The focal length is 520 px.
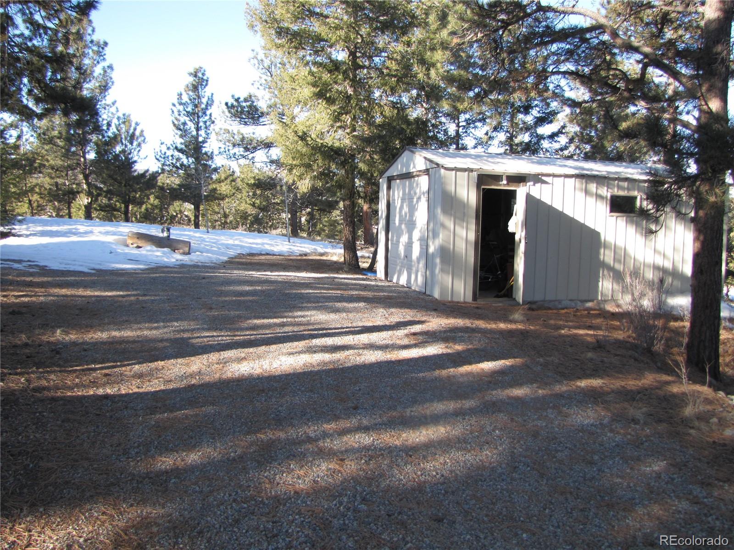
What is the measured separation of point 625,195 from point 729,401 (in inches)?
236

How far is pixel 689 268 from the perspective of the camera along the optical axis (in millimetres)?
10414

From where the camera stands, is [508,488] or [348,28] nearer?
[508,488]

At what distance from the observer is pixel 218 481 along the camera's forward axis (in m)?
2.84

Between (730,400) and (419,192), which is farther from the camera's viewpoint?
(419,192)

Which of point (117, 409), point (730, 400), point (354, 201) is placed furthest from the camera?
point (354, 201)

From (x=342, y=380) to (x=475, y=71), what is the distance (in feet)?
16.8

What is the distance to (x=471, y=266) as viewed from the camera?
9242 millimetres

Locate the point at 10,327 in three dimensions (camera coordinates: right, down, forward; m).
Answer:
(-3.64, 0.54, 5.32)

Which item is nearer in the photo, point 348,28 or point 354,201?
point 348,28

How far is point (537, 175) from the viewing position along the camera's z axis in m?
9.42

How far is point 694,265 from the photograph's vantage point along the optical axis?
6180 mm

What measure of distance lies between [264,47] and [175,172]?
20.1m

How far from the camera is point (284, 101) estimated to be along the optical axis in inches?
547

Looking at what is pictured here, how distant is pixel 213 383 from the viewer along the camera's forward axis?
4.32 metres

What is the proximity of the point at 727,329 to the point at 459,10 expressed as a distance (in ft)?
23.1

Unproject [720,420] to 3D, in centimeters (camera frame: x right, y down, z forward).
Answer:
(287, 118, 422)

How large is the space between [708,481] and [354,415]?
7.52ft

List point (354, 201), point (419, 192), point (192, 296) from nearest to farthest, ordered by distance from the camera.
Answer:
1. point (192, 296)
2. point (419, 192)
3. point (354, 201)

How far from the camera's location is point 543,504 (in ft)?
9.34

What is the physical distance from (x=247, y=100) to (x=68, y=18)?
53.0ft

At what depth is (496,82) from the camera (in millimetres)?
7195

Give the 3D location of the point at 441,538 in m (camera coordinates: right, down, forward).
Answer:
(0.36, 1.26, 2.50)
